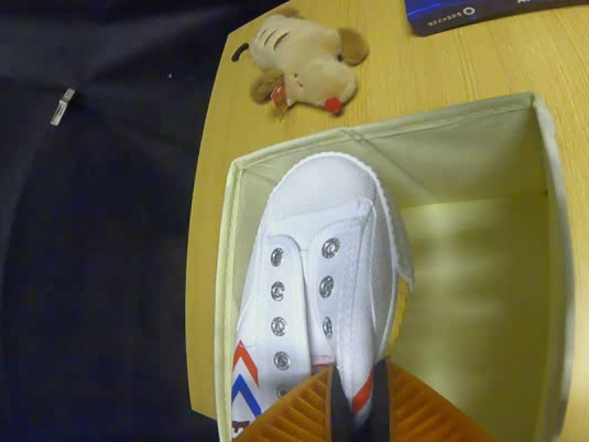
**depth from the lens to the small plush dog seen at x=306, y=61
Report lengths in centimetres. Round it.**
39 centimetres

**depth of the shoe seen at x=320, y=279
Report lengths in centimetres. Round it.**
15 centimetres

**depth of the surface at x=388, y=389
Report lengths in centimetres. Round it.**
11 centimetres

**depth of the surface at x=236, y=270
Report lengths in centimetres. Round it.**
23 centimetres

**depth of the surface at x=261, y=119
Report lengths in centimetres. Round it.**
53 centimetres

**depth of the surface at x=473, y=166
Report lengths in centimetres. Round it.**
21 centimetres

